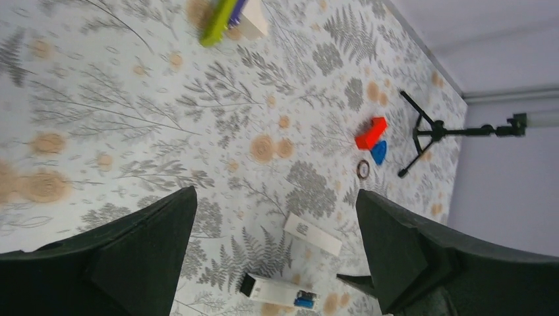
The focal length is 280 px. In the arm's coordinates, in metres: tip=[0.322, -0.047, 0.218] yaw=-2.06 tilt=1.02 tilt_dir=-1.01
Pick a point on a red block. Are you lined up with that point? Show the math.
Red block: pixel (366, 141)
Spot straight below the gripper: (157, 171)
Gap right in the picture: about 0.356 m
Gap up in the picture: about 0.041 m
Picture right, in the arm's axes = (cos(yaw), sin(yaw)) = (cos(-2.06), sin(-2.06)) = (-0.470, -0.883)
Picture up, in the arm's axes = (-sin(yaw), cos(yaw)) = (0.883, -0.470)
Move = gap right * picture right + gap up * picture up = 0.356 * (-0.470, -0.883) + 0.041 * (0.883, -0.470) = (-0.131, -0.334) m
New position = tip + move = (0.322, -0.047) + (-0.131, -0.334) = (0.191, -0.381) m
Distance to move = sqrt((-0.131)^2 + (-0.334)^2) = 0.359 m
Lined up (within 0.02 m)? 0.359 >= 0.02, so no
